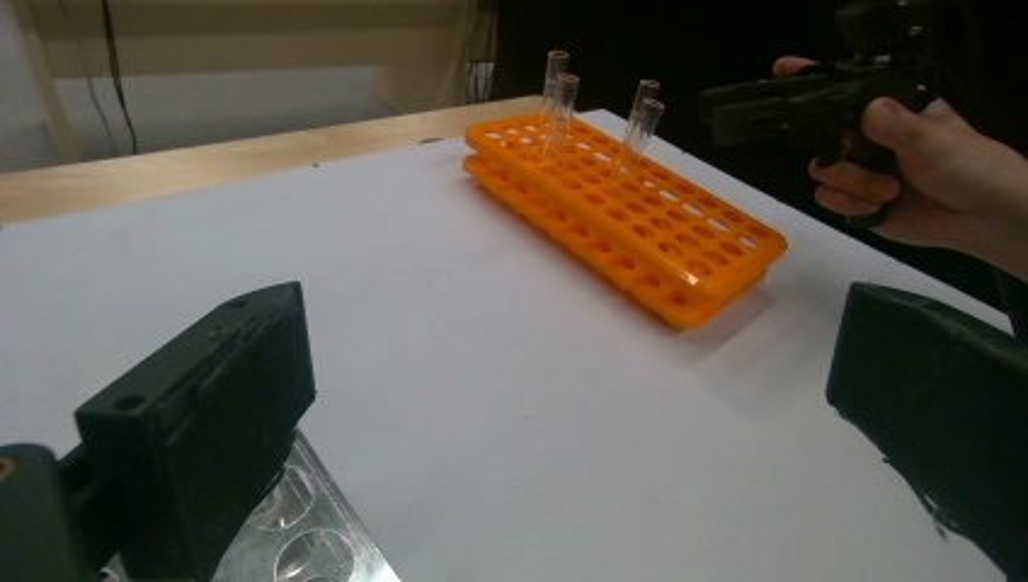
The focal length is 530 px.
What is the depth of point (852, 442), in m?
0.305
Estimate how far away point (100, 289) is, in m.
0.284
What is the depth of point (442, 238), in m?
0.385
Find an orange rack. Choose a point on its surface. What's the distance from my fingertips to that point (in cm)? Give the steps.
Where the fingertips would meet: at (561, 320), depth ≈ 11.2 cm
Orange rack: at (658, 236), depth ≈ 35.2 cm
Ahead = object depth - fingertip depth = 35.2 - 11.2 = 24.0 cm
Right of the fingertips ≈ 8.8 cm
Down from the fingertips ≈ -4.2 cm
Total distance = sqrt(ahead^2 + right^2 + down^2) = sqrt(24.0^2 + 8.8^2 + (-4.2)^2) = 25.9 cm
